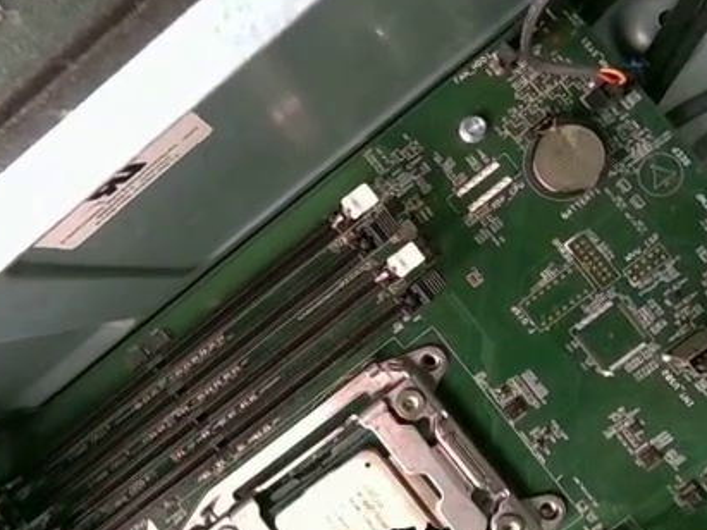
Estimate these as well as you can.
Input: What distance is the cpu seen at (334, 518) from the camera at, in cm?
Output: about 19.8 cm
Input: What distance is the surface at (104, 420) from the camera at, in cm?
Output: about 20.4 cm
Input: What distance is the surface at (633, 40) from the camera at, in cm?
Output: about 22.2 cm
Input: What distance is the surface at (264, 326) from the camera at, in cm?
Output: about 20.4 cm
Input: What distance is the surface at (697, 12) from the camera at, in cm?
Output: about 21.3 cm
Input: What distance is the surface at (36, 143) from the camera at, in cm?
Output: about 5.8 cm
